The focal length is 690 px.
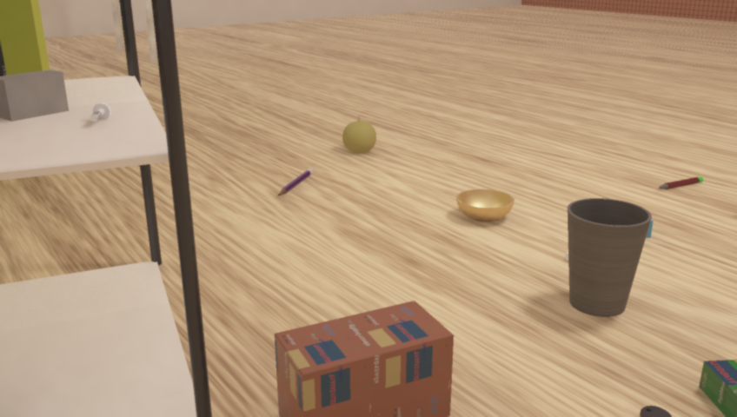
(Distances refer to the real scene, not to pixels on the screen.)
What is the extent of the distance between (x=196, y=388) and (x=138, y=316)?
221 mm

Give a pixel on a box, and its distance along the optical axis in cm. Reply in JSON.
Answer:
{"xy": [367, 366], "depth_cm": 53.3}

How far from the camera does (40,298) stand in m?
0.780

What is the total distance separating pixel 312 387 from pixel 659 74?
6.531 feet

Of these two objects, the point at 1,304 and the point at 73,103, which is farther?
the point at 1,304

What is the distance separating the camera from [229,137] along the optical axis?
146.0 centimetres

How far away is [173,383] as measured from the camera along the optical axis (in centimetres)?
62.6

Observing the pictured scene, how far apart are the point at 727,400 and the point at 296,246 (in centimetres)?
53.7

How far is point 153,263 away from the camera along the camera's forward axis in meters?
0.865

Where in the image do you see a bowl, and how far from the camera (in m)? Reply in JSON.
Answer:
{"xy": [485, 201], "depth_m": 1.049}

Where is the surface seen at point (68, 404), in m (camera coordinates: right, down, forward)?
(-0.259, 0.169, 0.598)

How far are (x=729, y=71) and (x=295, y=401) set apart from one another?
215.2 cm

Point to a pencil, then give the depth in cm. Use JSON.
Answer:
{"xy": [295, 182], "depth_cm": 115.4}

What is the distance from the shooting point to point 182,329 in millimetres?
725

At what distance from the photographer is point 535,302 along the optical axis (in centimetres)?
77.8

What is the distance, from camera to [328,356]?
20.89 inches

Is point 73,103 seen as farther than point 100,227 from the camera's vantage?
No

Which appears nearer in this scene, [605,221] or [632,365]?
[632,365]

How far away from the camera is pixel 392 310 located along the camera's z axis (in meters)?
0.598

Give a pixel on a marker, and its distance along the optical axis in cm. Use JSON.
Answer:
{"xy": [681, 182], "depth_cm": 114.5}

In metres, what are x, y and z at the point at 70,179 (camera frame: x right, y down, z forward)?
(-0.514, -0.050, 1.199)
